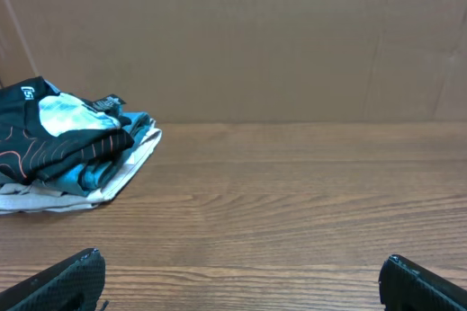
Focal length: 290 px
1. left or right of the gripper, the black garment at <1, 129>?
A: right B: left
B: left
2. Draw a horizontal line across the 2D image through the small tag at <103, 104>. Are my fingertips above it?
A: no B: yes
A: no
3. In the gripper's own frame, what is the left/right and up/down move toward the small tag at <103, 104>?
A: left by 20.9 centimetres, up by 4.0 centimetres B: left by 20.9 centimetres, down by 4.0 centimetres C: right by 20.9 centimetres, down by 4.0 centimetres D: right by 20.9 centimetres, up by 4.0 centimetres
B: left by 20.9 centimetres, down by 4.0 centimetres
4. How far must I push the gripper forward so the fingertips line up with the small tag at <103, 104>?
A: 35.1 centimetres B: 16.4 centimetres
A: 35.1 centimetres
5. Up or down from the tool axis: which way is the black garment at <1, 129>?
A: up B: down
B: down
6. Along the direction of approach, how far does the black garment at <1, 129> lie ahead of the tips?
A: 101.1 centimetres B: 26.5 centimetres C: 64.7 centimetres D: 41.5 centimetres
B: 26.5 centimetres
